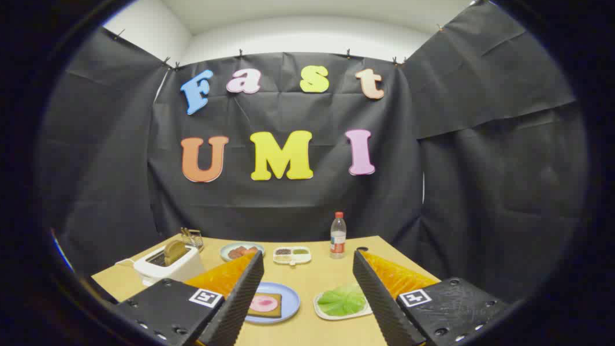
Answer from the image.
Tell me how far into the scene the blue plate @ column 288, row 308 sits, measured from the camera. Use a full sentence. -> The blue plate @ column 288, row 308 lies at roughly 36.1 centimeters from the camera.
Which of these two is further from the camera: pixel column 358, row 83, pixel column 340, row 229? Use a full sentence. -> From the camera's viewpoint, the farther of pixel column 358, row 83 and pixel column 340, row 229 is pixel column 358, row 83.
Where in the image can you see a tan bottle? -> I can't tell, because I don't see any tan bottle.
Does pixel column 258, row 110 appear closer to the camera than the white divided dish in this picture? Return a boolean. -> False
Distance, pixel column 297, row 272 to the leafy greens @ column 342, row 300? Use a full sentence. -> Going straight from pixel column 297, row 272 to the leafy greens @ column 342, row 300 covers 24.5 centimeters.
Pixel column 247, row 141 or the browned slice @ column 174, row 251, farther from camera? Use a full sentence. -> As for pixel column 247, row 141 and the browned slice @ column 174, row 251, the farther away is pixel column 247, row 141.
